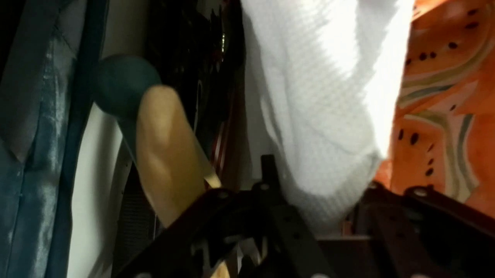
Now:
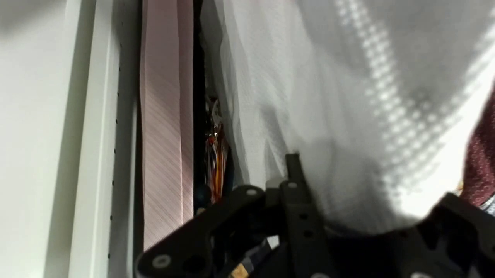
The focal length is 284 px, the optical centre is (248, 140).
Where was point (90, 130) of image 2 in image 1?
out of view
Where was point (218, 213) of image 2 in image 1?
on the gripper
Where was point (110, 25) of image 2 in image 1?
out of view
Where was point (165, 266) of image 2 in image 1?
on the gripper
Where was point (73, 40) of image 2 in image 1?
out of view
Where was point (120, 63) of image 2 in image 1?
out of view
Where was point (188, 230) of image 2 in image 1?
on the gripper
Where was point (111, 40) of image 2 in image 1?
out of view
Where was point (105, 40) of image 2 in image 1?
out of view
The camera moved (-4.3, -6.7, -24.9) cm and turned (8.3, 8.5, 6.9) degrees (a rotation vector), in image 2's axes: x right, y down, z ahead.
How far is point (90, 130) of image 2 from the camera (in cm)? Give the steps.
In image 1: out of view, so can't triangulate
Depth by eye ≈ 25.5 cm
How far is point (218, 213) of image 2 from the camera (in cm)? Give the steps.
In image 1: it moves with the camera, so can't triangulate
Depth by eye ≈ 11.3 cm
